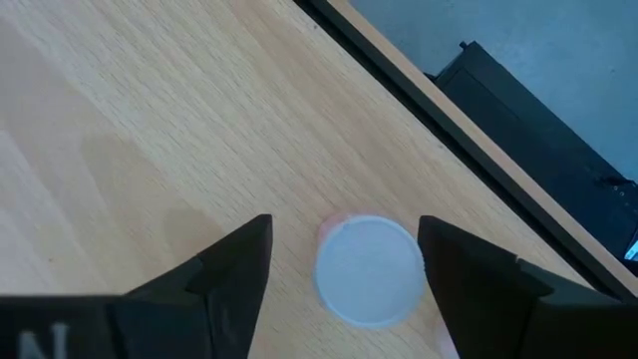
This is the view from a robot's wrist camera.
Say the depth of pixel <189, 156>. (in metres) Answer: Roughly 0.137 metres.
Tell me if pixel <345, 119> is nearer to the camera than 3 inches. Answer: No.
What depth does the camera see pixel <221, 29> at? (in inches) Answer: The camera is 5.5 inches from pixel <221, 29>.
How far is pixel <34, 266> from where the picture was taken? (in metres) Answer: The depth is 0.135 metres.
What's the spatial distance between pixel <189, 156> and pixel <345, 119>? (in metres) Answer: 0.068 metres or so.
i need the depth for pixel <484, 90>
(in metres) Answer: It's 0.520 metres away.
